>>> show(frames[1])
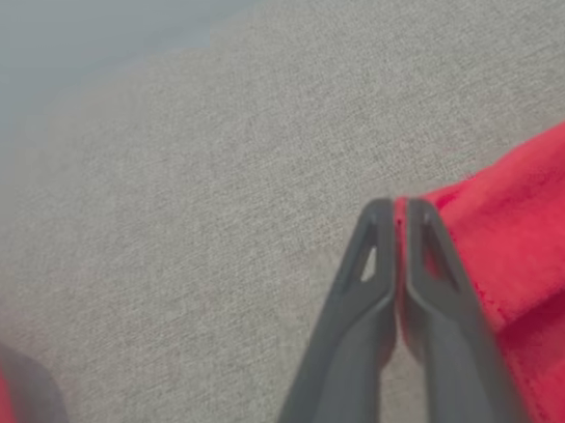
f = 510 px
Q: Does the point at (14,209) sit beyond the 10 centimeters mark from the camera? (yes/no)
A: Yes
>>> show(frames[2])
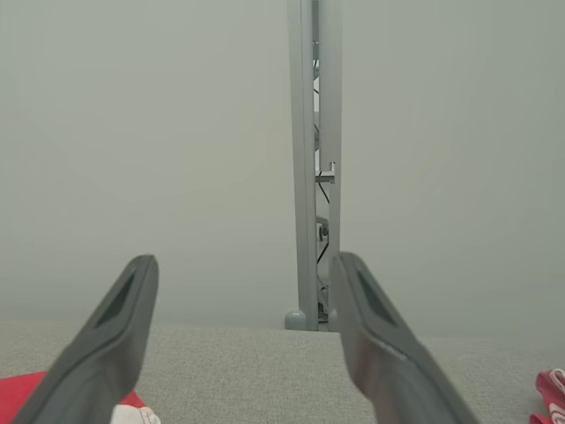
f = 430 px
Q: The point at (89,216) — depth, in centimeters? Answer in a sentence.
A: It's roughly 73.1 centimeters from the lens.
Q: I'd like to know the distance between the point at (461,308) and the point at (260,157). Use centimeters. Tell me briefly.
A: Estimated: 41.3 centimeters.
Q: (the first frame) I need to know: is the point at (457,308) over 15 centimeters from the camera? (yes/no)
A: No
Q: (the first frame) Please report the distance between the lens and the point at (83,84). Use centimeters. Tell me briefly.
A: 37.2 centimeters from the camera.
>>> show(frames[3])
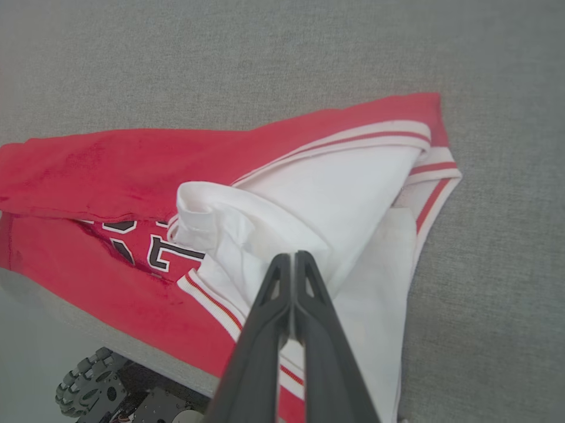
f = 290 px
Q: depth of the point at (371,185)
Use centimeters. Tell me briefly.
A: Roughly 13.8 centimeters from the viewpoint.
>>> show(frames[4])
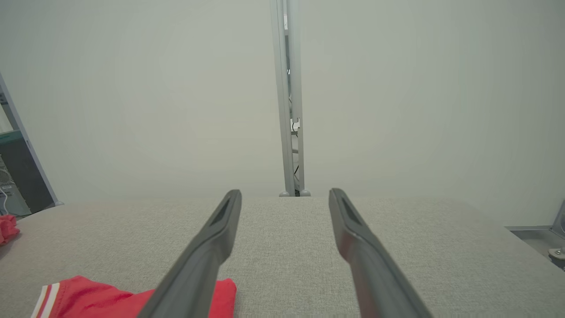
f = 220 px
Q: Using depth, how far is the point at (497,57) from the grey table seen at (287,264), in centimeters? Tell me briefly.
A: Approximately 79.7 centimeters.
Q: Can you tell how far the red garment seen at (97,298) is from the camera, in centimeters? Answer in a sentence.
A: The red garment seen at (97,298) sits about 22.6 centimeters away.
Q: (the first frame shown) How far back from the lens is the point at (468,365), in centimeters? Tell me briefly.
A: Approximately 6.5 centimeters.
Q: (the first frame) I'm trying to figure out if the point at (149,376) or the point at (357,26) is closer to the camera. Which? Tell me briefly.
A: the point at (149,376)
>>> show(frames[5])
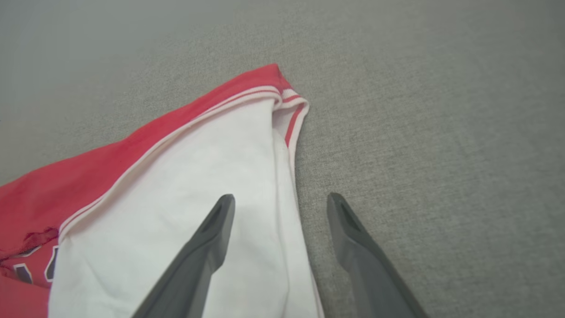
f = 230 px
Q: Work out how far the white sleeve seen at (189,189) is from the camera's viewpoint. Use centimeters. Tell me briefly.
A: 12.8 centimeters, roughly.
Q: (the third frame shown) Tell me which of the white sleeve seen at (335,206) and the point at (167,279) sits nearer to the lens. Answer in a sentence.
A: That's the white sleeve seen at (335,206).
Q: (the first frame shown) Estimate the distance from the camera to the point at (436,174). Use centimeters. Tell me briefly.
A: Approximately 16.0 centimeters.
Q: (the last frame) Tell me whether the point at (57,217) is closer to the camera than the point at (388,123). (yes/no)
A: No
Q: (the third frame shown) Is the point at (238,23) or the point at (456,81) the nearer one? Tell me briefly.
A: the point at (456,81)
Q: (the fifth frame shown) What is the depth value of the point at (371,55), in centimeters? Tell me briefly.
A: Maybe 15.3 centimeters.
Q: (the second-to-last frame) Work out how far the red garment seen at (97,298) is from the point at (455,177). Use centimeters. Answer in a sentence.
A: The distance is about 92.9 centimeters.
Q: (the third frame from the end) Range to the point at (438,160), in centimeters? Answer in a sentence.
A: It's about 14.3 centimeters away.
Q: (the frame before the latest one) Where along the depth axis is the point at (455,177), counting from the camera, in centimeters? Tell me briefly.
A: 71.5 centimeters or so.
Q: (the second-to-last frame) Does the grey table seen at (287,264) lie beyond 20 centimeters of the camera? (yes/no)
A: Yes
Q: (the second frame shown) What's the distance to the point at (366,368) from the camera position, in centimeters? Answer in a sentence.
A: I'd estimate 8.2 centimeters.
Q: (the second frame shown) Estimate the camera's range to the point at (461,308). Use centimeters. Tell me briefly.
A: Somewhere near 73.3 centimeters.
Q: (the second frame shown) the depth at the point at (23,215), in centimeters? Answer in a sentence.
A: The depth is 73.8 centimeters.
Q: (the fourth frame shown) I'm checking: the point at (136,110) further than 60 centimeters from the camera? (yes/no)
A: Yes
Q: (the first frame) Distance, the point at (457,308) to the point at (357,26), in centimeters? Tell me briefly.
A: Just about 19.5 centimeters.
